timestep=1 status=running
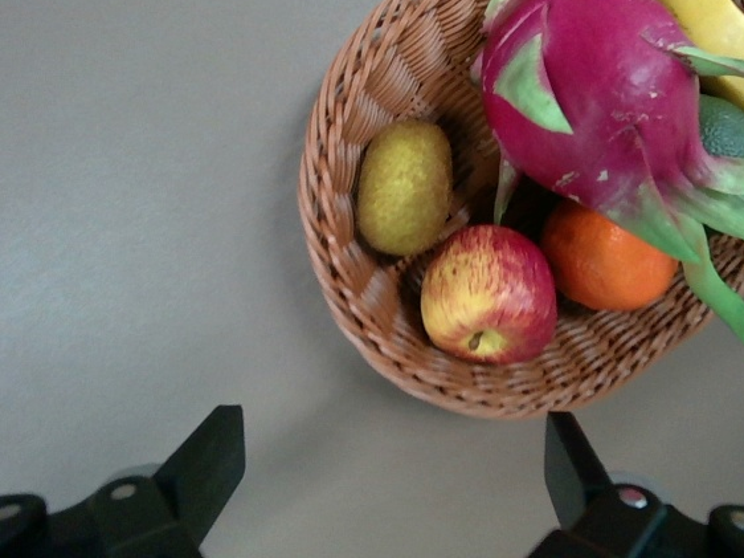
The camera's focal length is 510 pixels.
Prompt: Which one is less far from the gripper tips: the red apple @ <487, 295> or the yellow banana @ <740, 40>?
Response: The red apple.

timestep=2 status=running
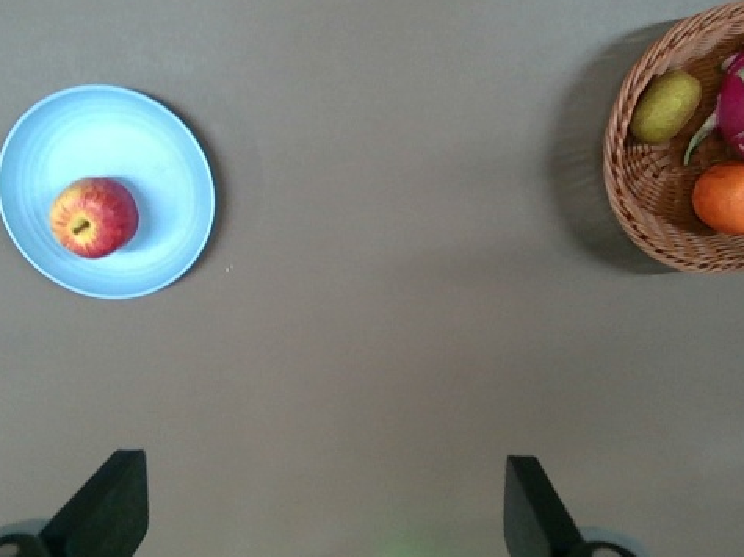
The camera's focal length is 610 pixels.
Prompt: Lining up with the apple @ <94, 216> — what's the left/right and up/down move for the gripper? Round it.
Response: 23cm to the left, 7cm up.

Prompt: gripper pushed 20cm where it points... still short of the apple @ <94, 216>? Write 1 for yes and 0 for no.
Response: 1

